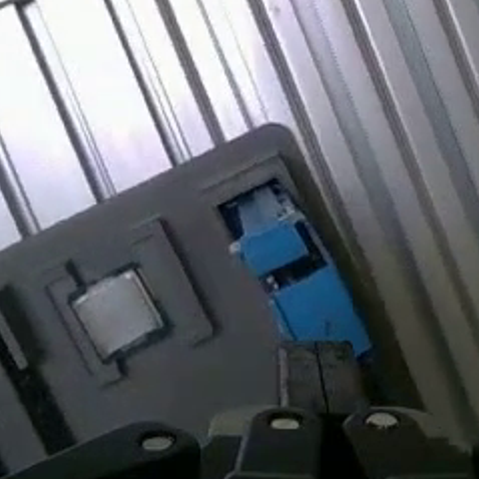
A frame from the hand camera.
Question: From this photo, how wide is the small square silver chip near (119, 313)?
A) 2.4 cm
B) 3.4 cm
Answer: B

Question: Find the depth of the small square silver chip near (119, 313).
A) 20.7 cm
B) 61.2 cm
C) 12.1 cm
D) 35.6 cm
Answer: D

